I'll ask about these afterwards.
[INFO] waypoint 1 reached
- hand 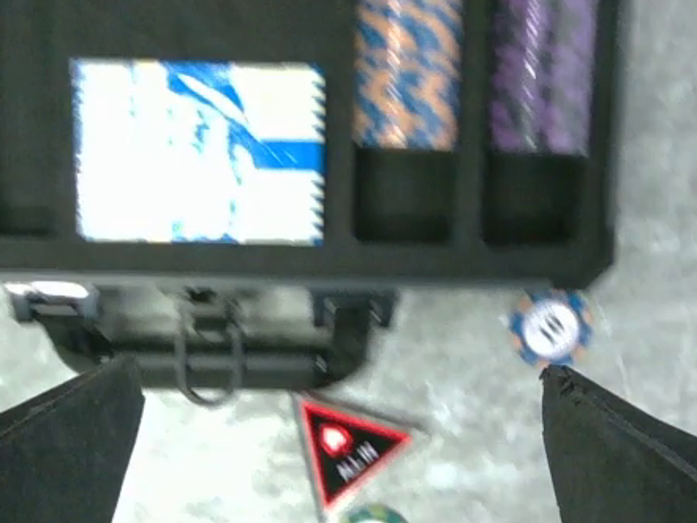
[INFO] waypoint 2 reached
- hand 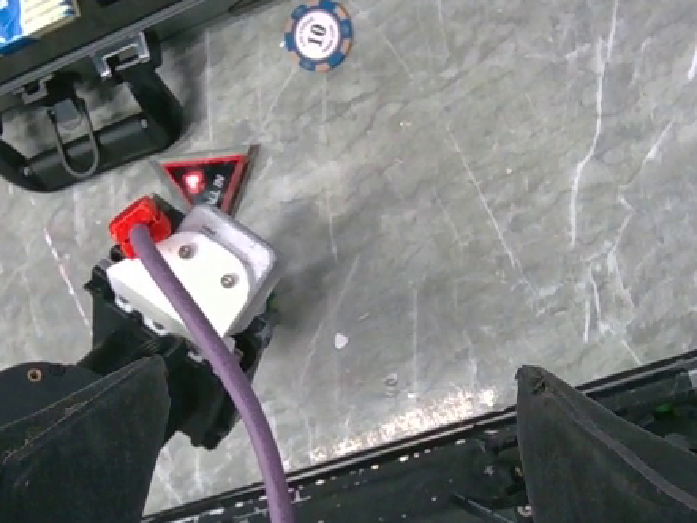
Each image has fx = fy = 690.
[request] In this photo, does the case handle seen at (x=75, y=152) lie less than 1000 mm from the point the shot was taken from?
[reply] Yes
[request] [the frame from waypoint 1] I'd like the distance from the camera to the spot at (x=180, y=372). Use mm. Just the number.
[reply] 303
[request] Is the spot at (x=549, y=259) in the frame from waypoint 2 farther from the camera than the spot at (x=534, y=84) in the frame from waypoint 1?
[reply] Yes
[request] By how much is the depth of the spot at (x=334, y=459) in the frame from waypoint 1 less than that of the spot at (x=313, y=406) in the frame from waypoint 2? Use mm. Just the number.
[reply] 112
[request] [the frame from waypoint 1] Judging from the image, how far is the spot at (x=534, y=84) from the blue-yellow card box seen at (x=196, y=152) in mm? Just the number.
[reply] 129
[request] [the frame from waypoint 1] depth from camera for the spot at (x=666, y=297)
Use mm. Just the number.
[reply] 334
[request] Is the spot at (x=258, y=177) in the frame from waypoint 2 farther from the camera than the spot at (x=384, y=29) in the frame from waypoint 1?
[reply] Yes
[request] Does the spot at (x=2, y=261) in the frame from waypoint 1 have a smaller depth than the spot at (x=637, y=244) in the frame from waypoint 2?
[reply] Yes
